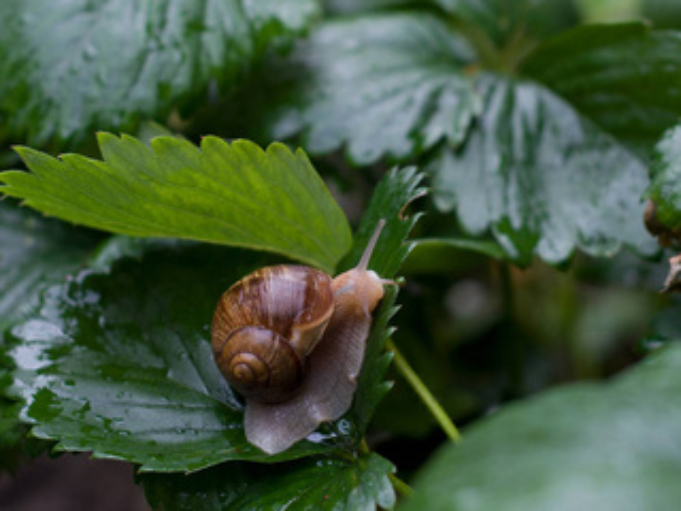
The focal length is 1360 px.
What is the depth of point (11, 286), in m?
0.331
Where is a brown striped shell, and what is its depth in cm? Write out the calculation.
Pixel: (271, 328)
Opposite edges: (239, 392), (303, 267)
Apparent size = sqrt((303 - 239)^2 + (392 - 267)^2) = 140 px
Physical size ≈ 3.0 cm
Depth = focal length * physical size / apparent size = 1360 * 3.0 / 140 = 29.1 cm
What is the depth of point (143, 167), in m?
0.277
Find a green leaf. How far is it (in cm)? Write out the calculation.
Pixel: (169, 356)
Opposite edges: (15, 394), (390, 292)
Apparent size = sqrt((390 - 15)^2 + (394 - 292)^2) = 389 px
Physical size ≈ 8.3 cm
Depth = focal length * physical size / apparent size = 1360 * 8.3 / 389 = 29.0 cm
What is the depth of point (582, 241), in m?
0.318
